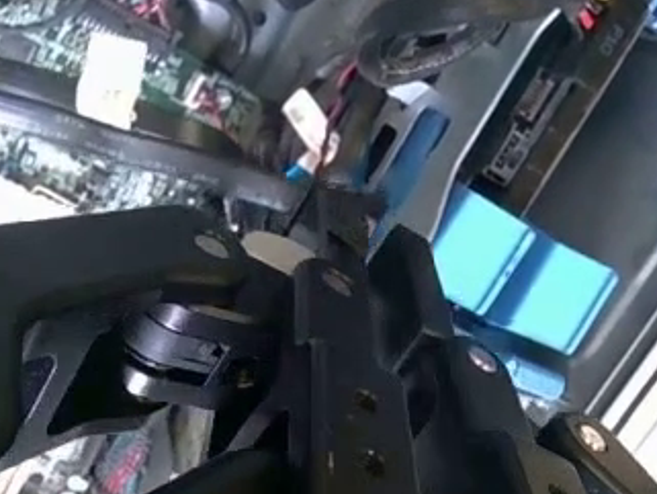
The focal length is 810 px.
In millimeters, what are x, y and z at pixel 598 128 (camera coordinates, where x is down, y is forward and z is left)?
(-40, 276, -92)

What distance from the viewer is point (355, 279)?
124 millimetres

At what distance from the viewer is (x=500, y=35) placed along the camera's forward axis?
0.211 meters

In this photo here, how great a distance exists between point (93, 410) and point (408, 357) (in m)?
0.050

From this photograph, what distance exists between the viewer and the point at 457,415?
109 millimetres

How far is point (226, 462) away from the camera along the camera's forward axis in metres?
0.084

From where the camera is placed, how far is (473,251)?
201 millimetres

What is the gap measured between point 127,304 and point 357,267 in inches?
1.68

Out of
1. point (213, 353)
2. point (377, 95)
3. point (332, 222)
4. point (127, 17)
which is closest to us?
point (213, 353)

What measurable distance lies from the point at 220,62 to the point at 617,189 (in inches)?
5.94

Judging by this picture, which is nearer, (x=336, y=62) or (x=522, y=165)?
(x=522, y=165)

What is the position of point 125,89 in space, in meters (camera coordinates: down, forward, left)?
(-0.035, 0.184, 0.045)

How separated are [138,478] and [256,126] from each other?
137 millimetres

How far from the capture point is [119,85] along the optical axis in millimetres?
184

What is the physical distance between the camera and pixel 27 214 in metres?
0.298

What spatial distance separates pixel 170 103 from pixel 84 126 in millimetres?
142

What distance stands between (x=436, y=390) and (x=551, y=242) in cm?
10.4

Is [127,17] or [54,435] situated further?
[127,17]

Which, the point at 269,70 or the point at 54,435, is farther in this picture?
the point at 269,70

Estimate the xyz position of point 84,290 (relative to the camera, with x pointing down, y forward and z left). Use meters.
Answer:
(0.005, 0.090, 0.027)

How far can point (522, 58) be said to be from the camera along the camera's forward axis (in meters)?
0.199

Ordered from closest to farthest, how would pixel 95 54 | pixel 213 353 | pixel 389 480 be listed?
pixel 389 480
pixel 213 353
pixel 95 54

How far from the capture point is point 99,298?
0.092 meters
